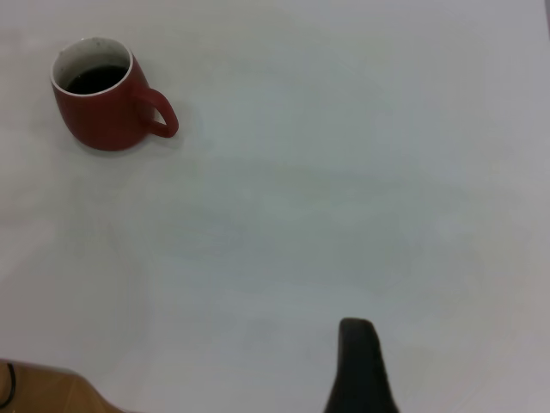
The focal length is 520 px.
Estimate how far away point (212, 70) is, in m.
0.62
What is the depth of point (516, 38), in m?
0.66
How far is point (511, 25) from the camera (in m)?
0.67
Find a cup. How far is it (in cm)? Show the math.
Position in the image: (99, 108)
Edge pixels: (69, 129), (143, 74)
Size in the image = √((143 − 69)² + (129 − 74)²) = 92 px
True size ≈ 9.6 cm
Depth = focal length × true size ÷ size in the image = 520 × 9.6 ÷ 92 = 54.3 cm
